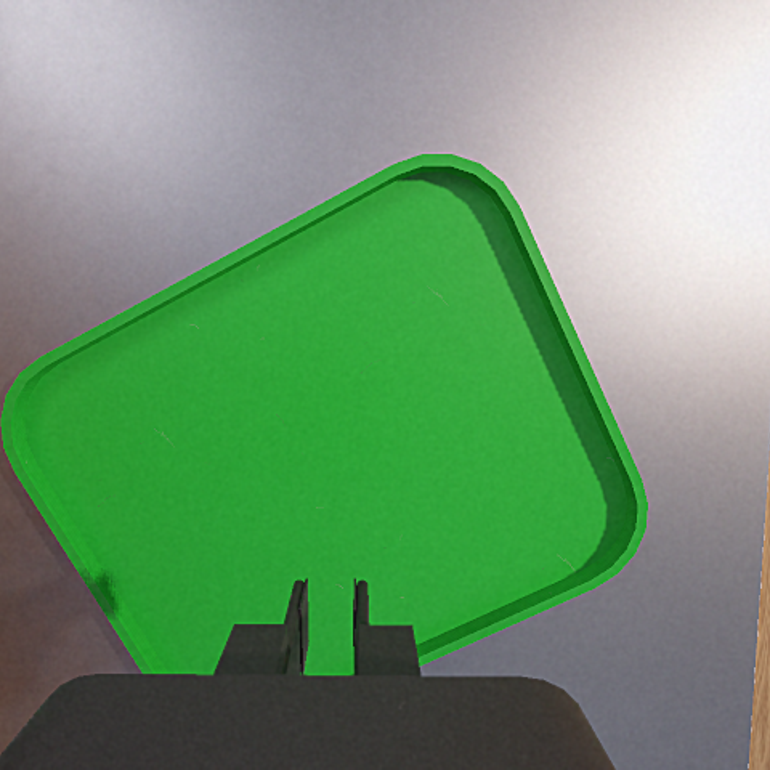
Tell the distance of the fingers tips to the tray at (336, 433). 11.8 centimetres
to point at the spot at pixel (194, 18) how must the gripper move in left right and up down left 7.5 centimetres / up 24.8 centimetres
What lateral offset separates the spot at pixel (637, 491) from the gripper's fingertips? right 16.2 centimetres
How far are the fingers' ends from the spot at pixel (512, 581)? 16.3 centimetres
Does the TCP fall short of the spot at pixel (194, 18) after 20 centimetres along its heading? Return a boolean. false
